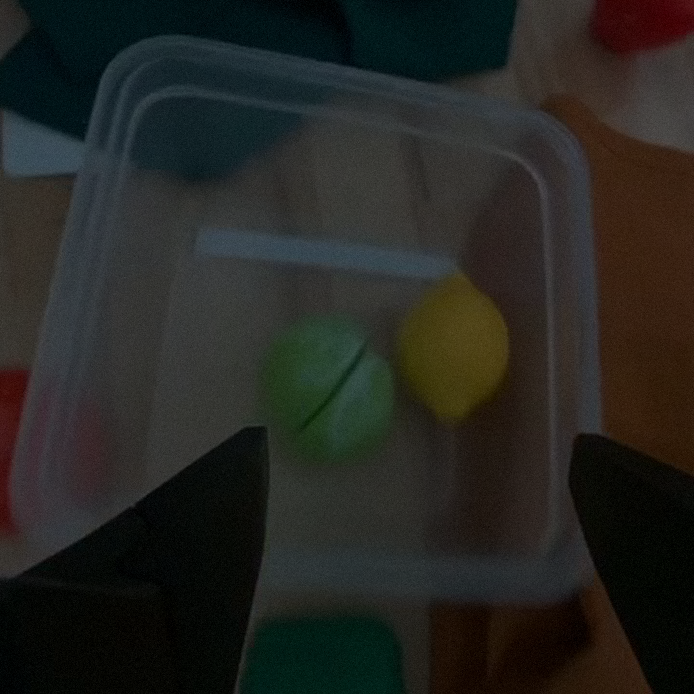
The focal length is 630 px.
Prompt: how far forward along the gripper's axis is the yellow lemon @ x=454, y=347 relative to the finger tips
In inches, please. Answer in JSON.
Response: {"value_in": 5}

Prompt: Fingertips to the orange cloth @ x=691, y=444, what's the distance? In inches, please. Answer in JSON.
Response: {"value_in": 8}

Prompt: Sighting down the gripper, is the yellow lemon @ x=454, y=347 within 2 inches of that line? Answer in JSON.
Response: {"value": true}

